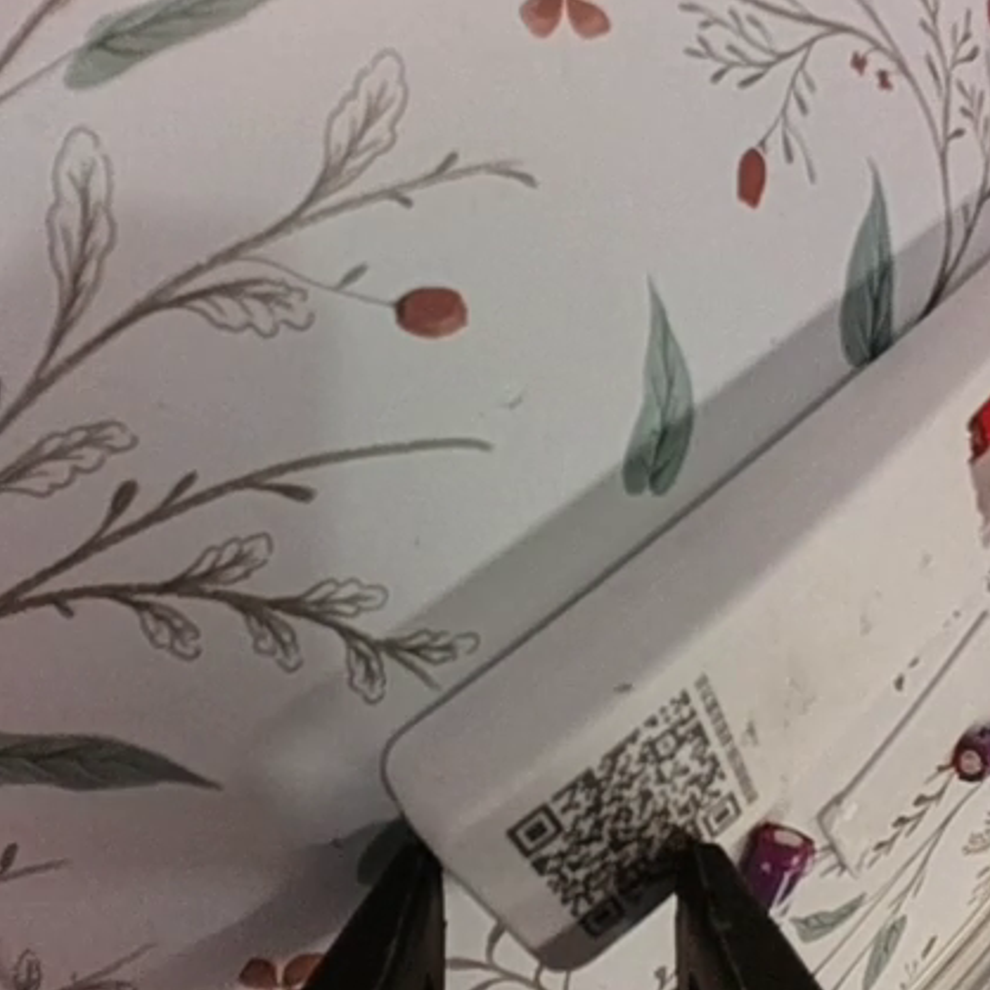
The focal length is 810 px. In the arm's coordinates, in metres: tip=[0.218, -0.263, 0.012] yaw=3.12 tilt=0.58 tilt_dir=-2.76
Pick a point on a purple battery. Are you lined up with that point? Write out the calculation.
Purple battery: at (780, 856)
Going straight down, the gripper lands at: (561, 876)
Gap right in the picture ≈ 0.049 m
Gap up in the picture ≈ -0.025 m, after correcting for the viewing angle (in raw pixels, the point is above the landing spot)
Picture right, in the arm's axes = (cos(yaw), sin(yaw)) = (cos(3.12), sin(3.12)) = (-1.000, 0.022)
Picture up, in the arm's axes = (-sin(yaw), cos(yaw)) = (-0.022, -1.000)
Move = gap right * picture right + gap up * picture up = 0.049 * (-1.000, 0.022) + (-0.025) * (-0.022, -1.000) = (-0.048, 0.026) m
Goal = tip + move = (0.218, -0.263) + (-0.048, 0.026) = (0.170, -0.237) m
Distance to move = sqrt((-0.048)^2 + 0.026^2) = 0.055 m
Lined up (within 0.02 m)? 0.055 >= 0.02, so no
